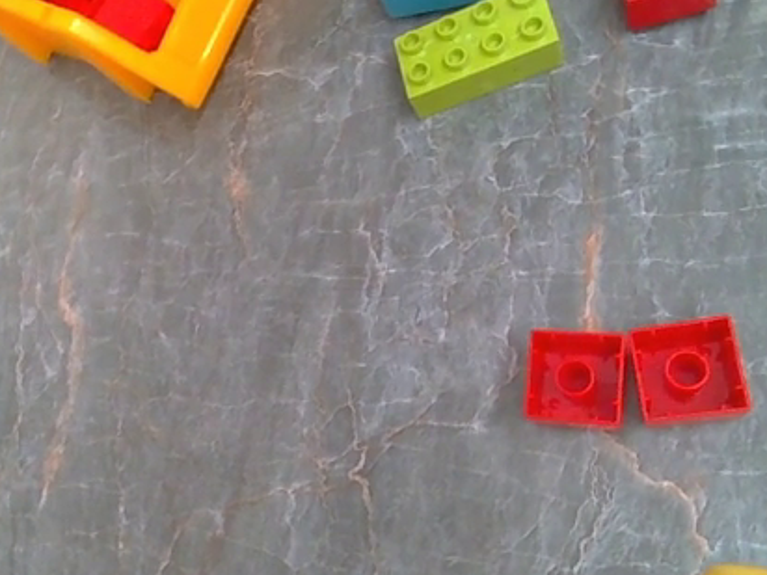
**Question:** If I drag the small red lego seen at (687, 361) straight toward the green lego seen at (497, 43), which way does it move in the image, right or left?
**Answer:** Left

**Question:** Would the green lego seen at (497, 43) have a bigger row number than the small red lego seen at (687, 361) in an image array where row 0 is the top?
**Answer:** No

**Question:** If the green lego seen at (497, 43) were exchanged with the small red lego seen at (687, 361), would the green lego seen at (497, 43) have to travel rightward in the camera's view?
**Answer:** Yes

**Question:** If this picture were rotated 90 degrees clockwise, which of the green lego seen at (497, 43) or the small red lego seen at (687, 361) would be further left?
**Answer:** The small red lego

